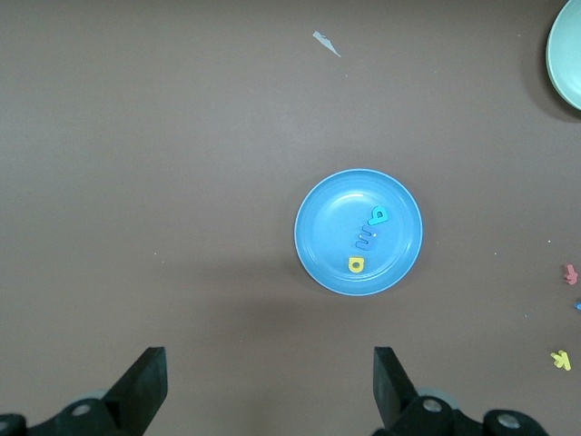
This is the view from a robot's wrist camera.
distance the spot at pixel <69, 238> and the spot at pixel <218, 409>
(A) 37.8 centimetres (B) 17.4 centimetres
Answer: (A)
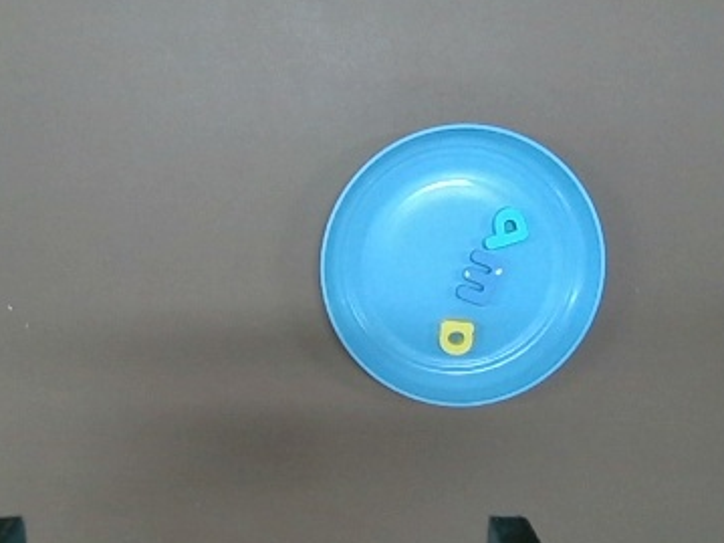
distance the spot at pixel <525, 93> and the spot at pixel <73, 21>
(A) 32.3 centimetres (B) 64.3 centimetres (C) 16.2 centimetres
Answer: (A)
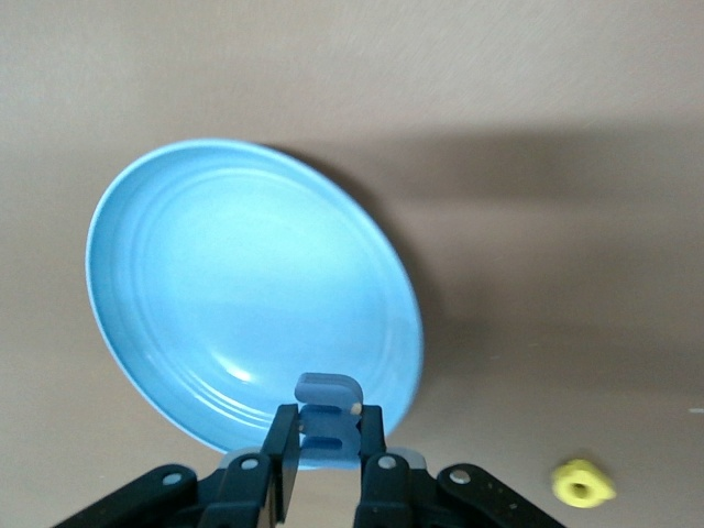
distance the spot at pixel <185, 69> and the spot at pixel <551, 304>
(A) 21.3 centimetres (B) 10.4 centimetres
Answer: (A)
